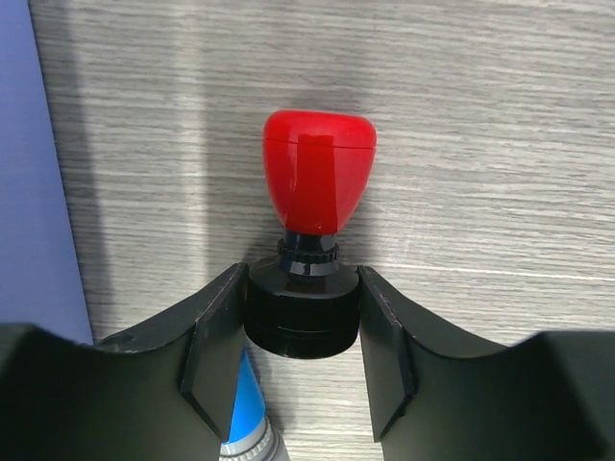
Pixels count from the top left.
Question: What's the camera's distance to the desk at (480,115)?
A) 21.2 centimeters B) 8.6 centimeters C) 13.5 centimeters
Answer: C

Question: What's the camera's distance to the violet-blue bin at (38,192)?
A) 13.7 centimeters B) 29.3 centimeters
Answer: A

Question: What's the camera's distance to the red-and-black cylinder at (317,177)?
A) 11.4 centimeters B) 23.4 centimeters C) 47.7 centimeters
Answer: A

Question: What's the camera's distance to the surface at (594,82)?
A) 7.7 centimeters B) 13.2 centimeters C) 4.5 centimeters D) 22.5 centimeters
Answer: B

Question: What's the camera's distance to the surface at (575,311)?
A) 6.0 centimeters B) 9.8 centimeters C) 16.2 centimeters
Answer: C

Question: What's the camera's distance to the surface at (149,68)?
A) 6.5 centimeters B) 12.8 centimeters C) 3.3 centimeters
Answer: B

